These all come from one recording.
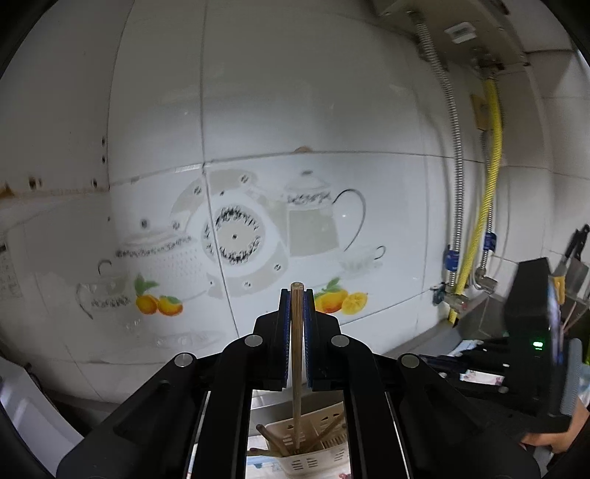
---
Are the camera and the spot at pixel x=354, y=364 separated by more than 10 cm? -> No
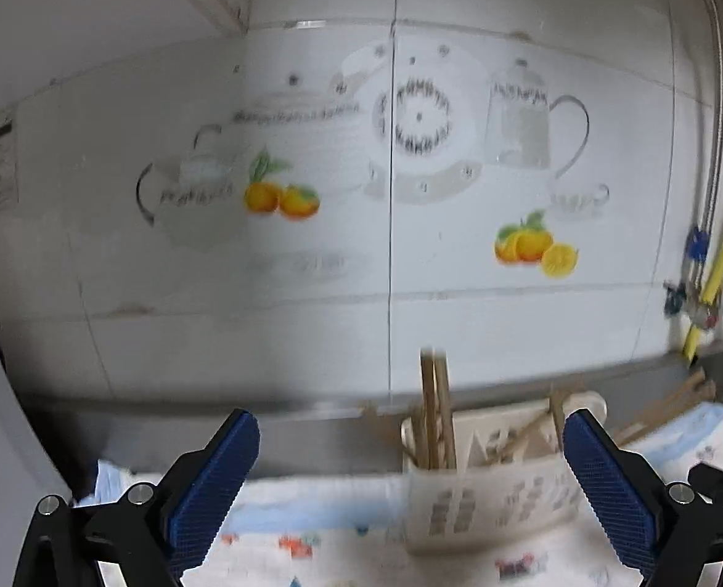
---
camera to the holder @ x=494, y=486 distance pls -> 25.9 cm
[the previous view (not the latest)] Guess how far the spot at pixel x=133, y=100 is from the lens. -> 17.8 cm
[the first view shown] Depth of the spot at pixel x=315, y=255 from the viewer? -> 29.1 cm
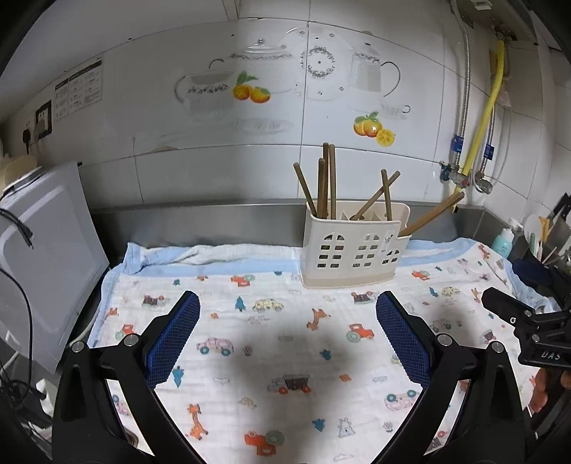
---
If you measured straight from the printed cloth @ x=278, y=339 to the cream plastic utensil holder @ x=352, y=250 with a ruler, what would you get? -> 17.9 cm
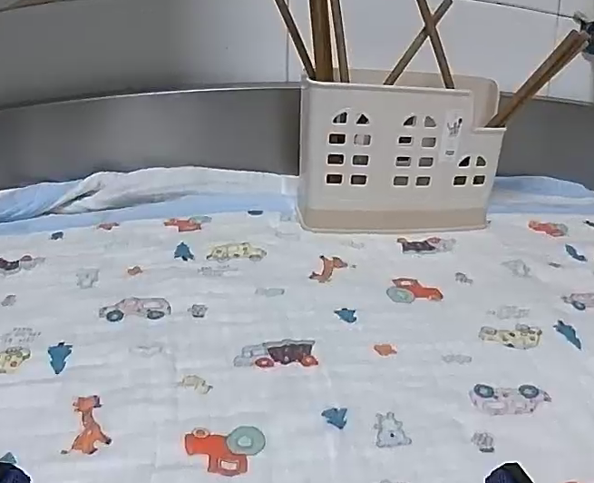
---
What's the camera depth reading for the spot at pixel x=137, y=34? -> 54.1 cm
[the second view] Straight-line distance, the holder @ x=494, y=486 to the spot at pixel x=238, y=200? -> 31.7 cm
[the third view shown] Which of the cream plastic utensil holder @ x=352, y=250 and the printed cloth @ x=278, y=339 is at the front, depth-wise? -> The printed cloth
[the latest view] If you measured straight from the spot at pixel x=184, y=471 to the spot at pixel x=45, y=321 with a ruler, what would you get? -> 18.2 cm
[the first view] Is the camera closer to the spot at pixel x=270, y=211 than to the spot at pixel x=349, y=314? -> Yes
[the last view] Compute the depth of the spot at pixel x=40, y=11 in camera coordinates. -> 50.5 cm
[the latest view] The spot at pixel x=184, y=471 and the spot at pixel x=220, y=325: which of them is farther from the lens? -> The spot at pixel x=220, y=325
